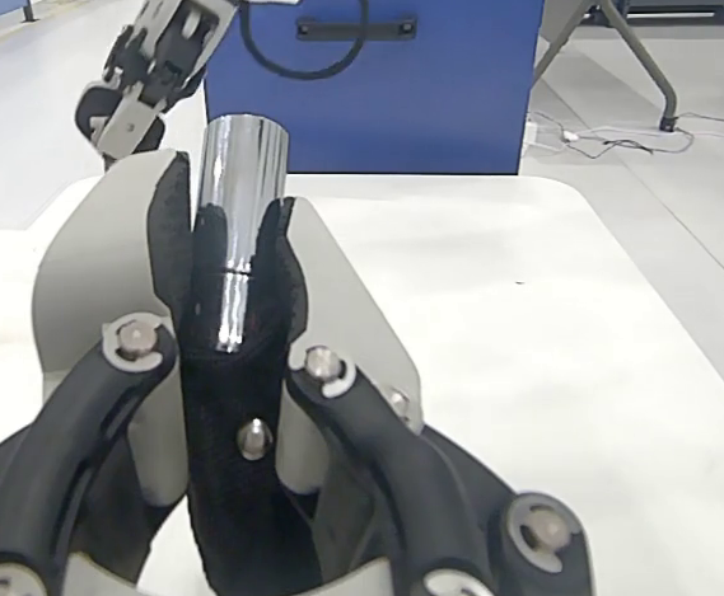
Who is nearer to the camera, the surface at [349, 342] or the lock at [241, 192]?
the surface at [349, 342]
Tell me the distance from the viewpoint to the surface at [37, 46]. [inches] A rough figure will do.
around 153 inches
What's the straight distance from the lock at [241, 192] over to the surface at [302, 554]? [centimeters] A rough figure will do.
around 7 centimeters
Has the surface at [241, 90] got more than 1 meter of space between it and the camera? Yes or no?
no
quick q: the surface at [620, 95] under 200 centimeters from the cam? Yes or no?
no
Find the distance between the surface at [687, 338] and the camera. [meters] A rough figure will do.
around 0.50 meters
